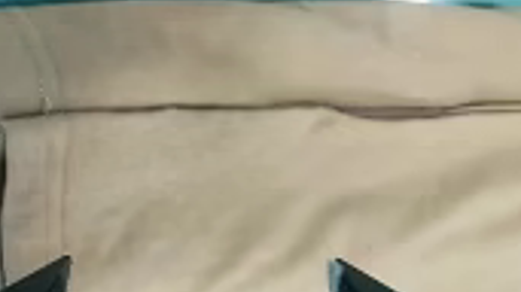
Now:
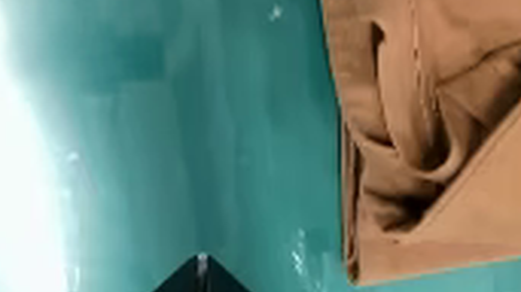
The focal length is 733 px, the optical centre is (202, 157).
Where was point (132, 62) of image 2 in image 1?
out of view
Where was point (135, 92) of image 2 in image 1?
out of view
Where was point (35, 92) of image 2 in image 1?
out of view
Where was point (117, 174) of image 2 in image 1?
out of view
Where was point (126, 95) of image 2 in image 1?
out of view
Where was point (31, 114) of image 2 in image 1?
out of view
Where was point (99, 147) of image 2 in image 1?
out of view
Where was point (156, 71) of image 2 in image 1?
out of view
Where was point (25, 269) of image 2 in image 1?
out of view
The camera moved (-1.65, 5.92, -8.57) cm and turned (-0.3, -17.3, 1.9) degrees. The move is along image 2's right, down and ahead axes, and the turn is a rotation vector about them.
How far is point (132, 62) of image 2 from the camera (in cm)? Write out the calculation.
Same point in image 1: out of view, so can't triangulate
Estimated depth ≈ 33.5 cm
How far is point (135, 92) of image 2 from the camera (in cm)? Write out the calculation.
Same point in image 1: out of view, so can't triangulate
Estimated depth ≈ 33.9 cm
